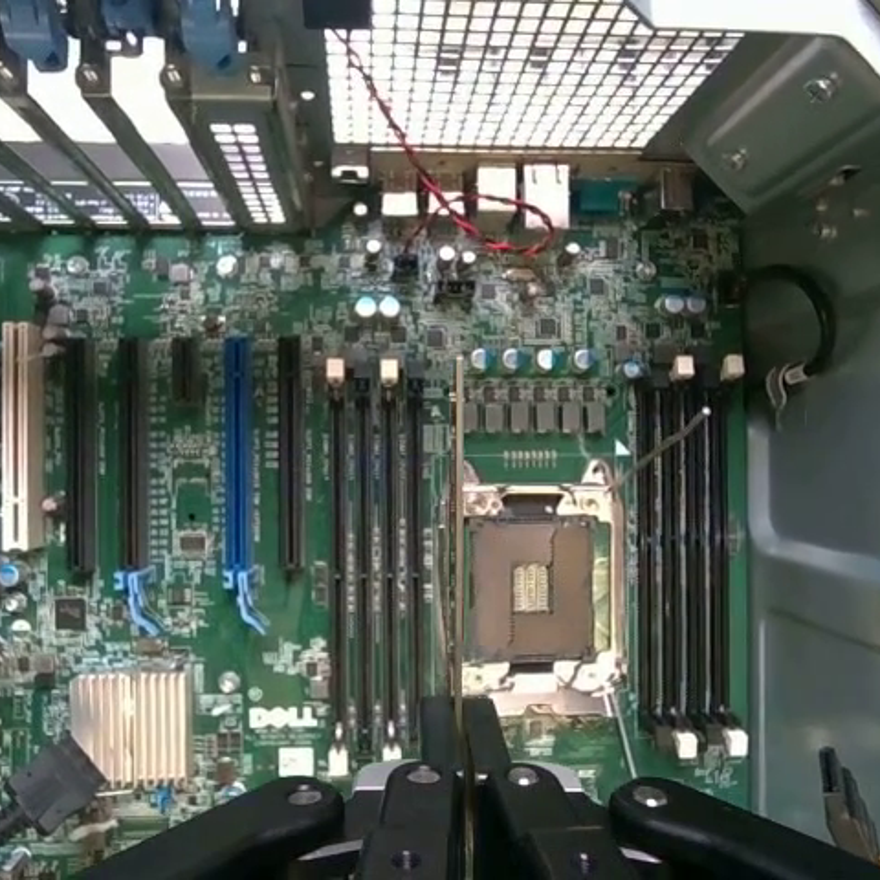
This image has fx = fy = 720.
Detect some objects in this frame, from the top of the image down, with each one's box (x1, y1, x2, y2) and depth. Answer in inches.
- white expansion slot: [0, 323, 46, 552], 10.6 in
- black RAM slot: [277, 337, 304, 579], 11.1 in
- blue expansion slot: [224, 337, 268, 634], 11.1 in
- black RAM slot: [170, 337, 204, 407], 11.1 in
- black RAM slot: [62, 339, 99, 578], 11.0 in
- black RAM slot: [117, 339, 150, 570], 11.1 in
- black RAM slot: [405, 374, 425, 742], 11.1 in
- black RAM slot: [636, 383, 662, 732], 11.5 in
- black RAM slot: [682, 385, 710, 730], 11.6 in
- black RAM slot: [328, 387, 348, 724], 11.2 in
- black RAM slot: [381, 387, 402, 730], 11.2 in
- black RAM slot: [658, 387, 682, 719], 11.5 in
- black RAM slot: [706, 394, 730, 713], 11.6 in
- silver heat sink: [70, 671, 192, 788], 11.0 in

